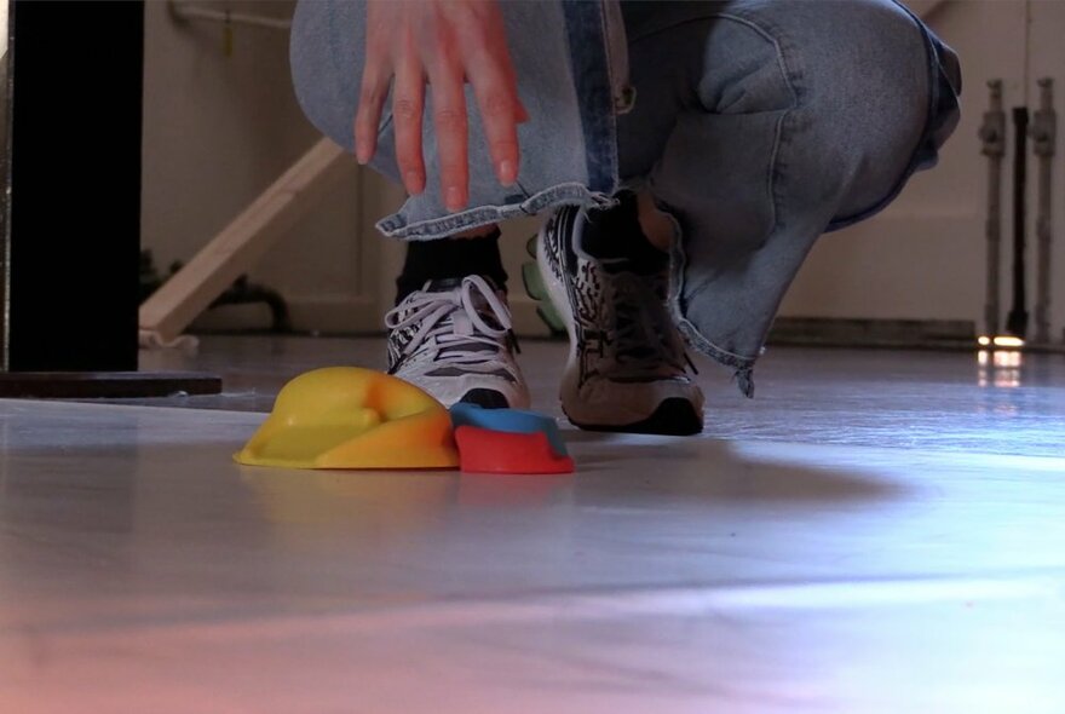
Depth reading at the yellow rubber mound located at (352, 425)? Round it.
Answer: 1.4 meters
The black sock located at (450, 262): more than 1 meter from the lens or not?
Answer: yep
Looking at this photo, what's the depth of the metal pipe located at (1043, 218)? Round it.
Answer: 3.9 meters
the point at (381, 404) or the black and white sneaker located at (615, 339) nearer to camera
Answer: the point at (381, 404)
How far is the black sock located at (450, 262) to the yellow rubber mound located at (352, 425)? Round it.
Answer: 0.3 meters
